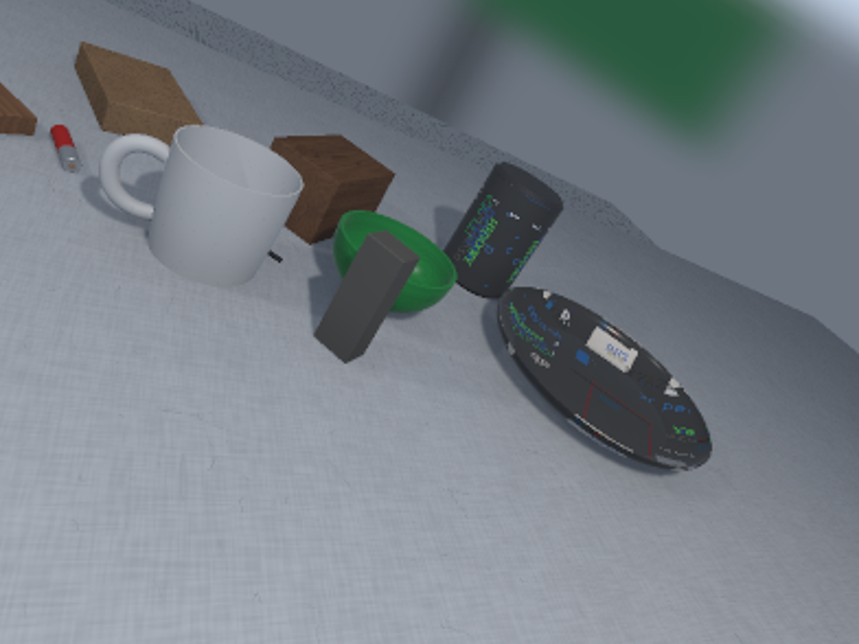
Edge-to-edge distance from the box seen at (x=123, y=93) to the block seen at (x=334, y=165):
6.6 cm
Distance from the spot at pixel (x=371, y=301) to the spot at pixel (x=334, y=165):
16.3 cm
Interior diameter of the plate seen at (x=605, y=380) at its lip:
21.4 cm
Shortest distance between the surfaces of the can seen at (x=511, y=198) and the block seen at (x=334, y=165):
7.4 cm
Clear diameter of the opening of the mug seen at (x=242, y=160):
7.2 cm
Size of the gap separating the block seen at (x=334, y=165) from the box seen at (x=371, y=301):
10.1 cm
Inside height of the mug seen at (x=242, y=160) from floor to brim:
6.8 cm
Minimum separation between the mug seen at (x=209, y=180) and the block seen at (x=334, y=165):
5.5 cm
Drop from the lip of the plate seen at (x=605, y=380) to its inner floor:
2.2 cm
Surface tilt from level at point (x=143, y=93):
0°
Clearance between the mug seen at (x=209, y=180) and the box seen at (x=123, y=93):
11.0 cm
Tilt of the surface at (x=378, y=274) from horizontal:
90°
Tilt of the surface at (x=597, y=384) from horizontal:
0°
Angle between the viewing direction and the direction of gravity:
62°
